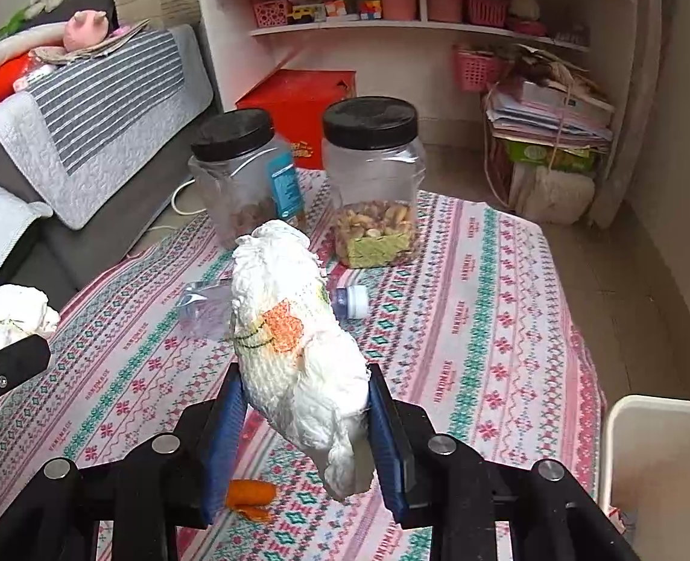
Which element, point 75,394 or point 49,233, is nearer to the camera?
point 75,394

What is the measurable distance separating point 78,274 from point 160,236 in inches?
11.33

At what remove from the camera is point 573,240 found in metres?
0.832

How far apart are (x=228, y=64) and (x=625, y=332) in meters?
1.128

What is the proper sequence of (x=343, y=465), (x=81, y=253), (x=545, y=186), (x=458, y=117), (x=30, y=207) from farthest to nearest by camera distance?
(x=458, y=117) > (x=545, y=186) > (x=81, y=253) > (x=30, y=207) > (x=343, y=465)

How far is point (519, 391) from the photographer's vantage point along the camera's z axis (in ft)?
0.984

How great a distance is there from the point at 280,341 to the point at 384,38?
1193 millimetres

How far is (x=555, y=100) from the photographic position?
2.280ft

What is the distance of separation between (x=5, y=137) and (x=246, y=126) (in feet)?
1.694

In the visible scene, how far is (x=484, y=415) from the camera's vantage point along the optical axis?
0.937 feet

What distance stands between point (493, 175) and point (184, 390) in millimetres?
933

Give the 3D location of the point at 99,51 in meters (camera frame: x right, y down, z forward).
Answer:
(-0.546, -0.536, 0.595)

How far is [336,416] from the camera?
0.102 meters

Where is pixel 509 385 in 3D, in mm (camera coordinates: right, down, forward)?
(151, 93, 306)

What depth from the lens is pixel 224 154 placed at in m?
0.346

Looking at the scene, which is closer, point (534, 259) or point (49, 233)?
point (534, 259)

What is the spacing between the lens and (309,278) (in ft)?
0.398

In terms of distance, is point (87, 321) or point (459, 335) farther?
point (87, 321)

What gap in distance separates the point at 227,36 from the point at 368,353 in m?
0.874

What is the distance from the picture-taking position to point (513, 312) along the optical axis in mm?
355

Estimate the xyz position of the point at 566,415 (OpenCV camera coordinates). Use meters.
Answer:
(0.203, 0.119, 0.276)

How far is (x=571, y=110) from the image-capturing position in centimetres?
69.7

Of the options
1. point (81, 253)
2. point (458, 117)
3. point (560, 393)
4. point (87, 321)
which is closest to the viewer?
point (560, 393)
